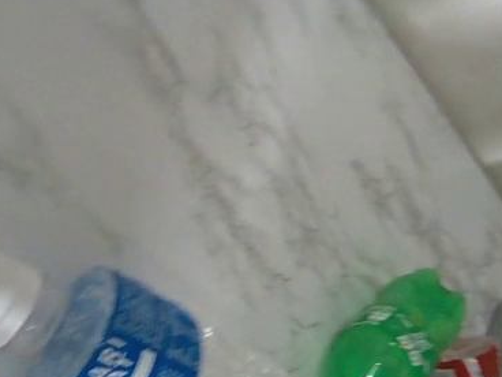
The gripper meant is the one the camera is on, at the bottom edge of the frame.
Q1. Sideways adjustment for the blue-labelled bottle at (113, 362) in inches? Round it. Write numbers in words.
A1. two inches left

Q2. How far are the gripper fingertips from the green bottle at (392, 346) in inches? Round it. Write numbers in words.
A2. ten inches

Q3. How far must I push the gripper forward so the fingertips line up with the blue-labelled bottle at (113, 362) in inches? Round it. Write numbers in words.
A3. three inches

